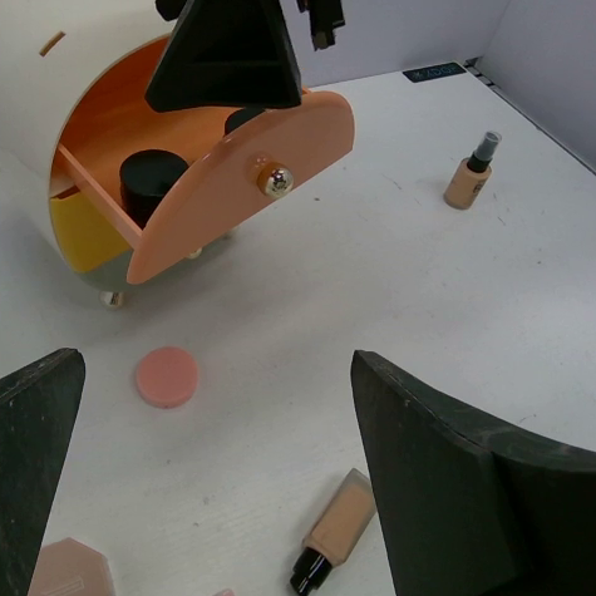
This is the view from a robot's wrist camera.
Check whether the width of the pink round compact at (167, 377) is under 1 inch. No
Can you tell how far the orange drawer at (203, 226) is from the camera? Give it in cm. 32.1
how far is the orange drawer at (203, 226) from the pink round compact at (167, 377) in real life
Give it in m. 0.173
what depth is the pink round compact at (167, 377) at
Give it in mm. 443
